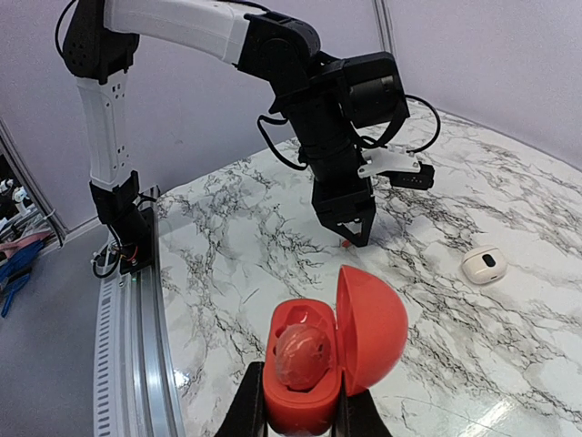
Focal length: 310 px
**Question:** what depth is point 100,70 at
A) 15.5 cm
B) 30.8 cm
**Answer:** B

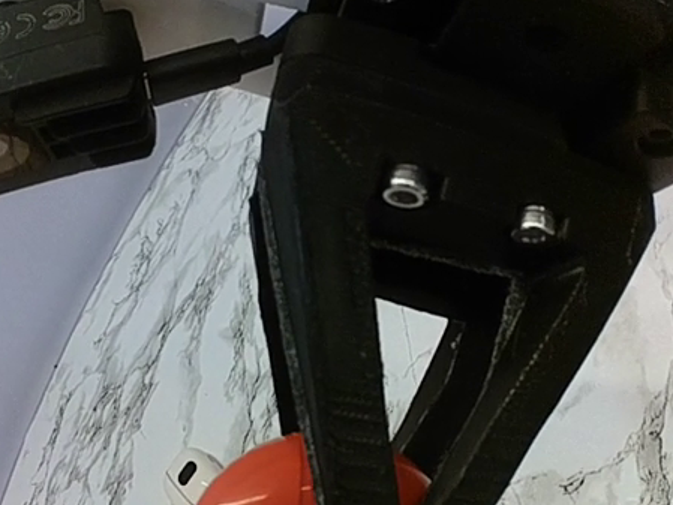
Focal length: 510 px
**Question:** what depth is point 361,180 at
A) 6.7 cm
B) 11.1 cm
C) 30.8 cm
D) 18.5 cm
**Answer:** A

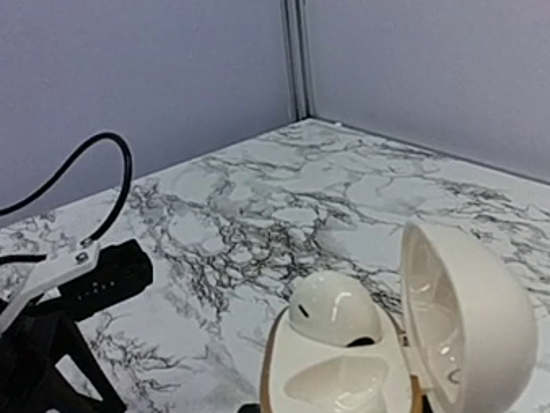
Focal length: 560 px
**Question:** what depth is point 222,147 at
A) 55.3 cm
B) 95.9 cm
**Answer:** B

